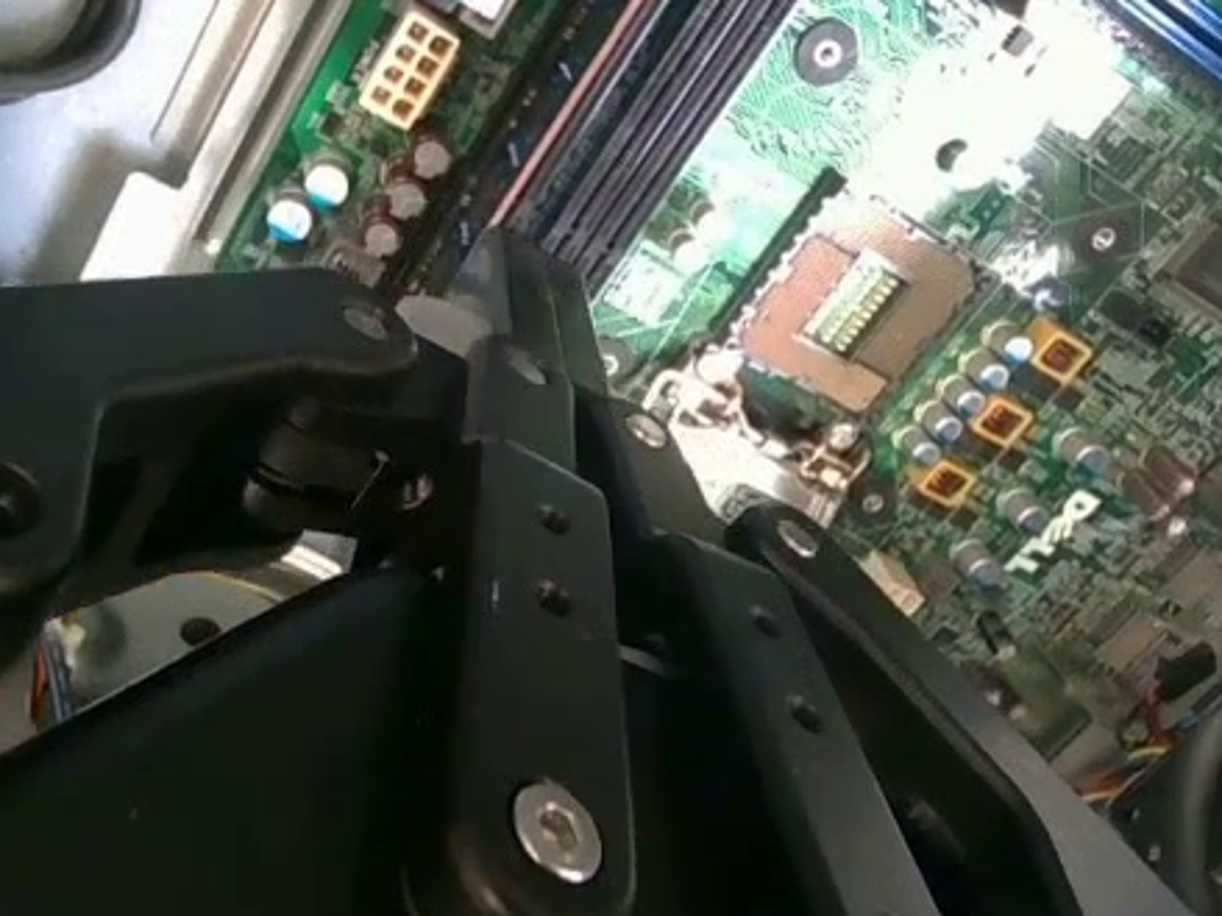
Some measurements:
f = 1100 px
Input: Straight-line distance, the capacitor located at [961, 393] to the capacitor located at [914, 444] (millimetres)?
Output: 15
